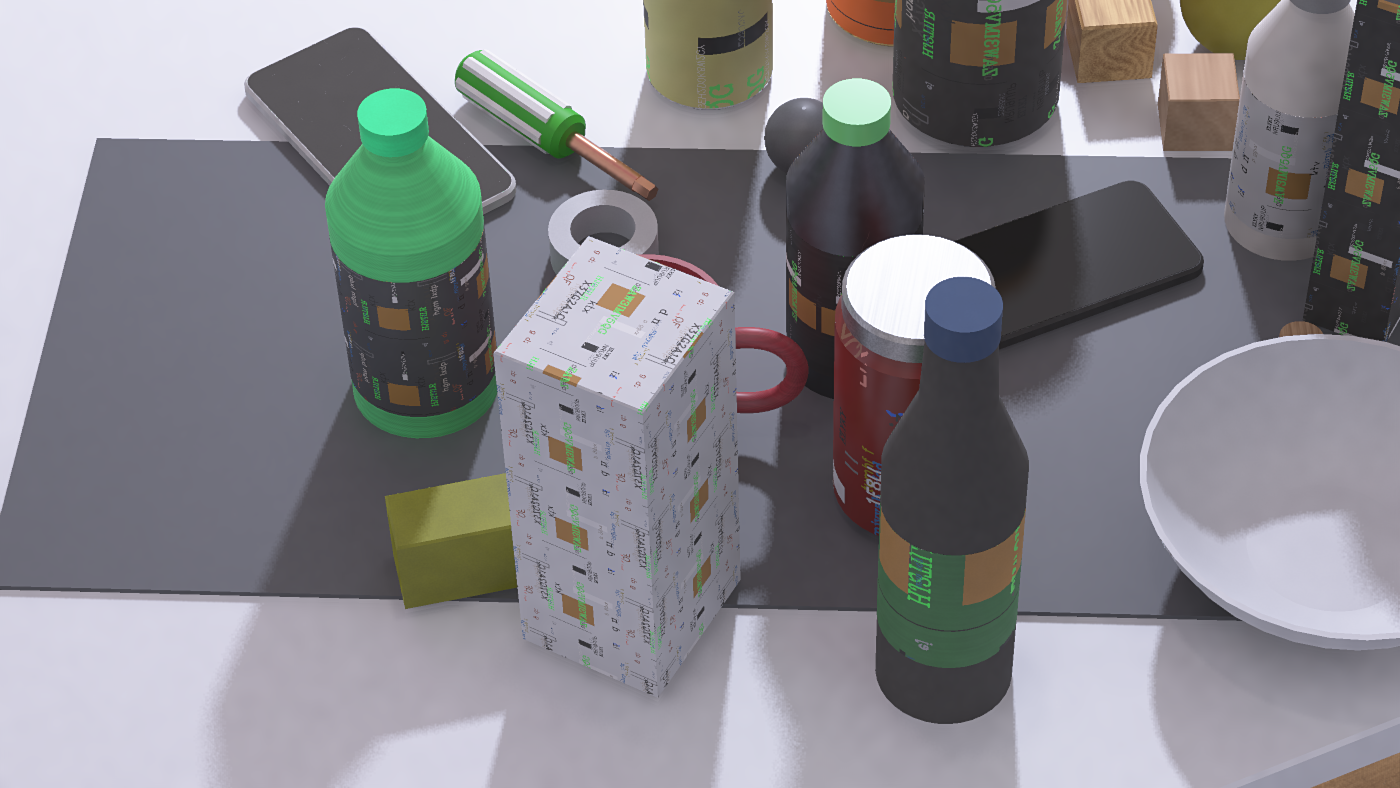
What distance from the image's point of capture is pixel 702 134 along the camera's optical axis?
163.6 centimetres

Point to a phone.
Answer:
(1083, 258)

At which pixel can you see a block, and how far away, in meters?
(1198,102), 1.594 meters

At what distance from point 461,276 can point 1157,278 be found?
0.346 meters

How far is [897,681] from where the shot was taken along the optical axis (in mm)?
1375

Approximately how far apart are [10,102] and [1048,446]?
22.75 inches

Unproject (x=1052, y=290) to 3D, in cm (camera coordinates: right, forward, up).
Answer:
(17.0, 154.1, 5.0)

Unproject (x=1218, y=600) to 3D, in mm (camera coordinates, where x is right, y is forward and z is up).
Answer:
(222, 1367, -88)

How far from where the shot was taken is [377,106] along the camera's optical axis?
1.393 m

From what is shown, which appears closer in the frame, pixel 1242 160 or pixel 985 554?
pixel 985 554

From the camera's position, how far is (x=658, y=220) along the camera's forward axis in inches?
62.63

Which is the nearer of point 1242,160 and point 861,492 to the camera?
point 861,492

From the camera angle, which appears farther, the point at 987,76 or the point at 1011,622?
the point at 987,76

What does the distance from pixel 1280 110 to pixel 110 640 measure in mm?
590

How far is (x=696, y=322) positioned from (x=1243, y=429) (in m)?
0.310

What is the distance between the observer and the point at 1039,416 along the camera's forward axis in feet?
4.913

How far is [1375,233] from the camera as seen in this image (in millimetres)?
1472

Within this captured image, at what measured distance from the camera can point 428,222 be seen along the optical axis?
1.406m

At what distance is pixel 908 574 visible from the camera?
131.7 cm
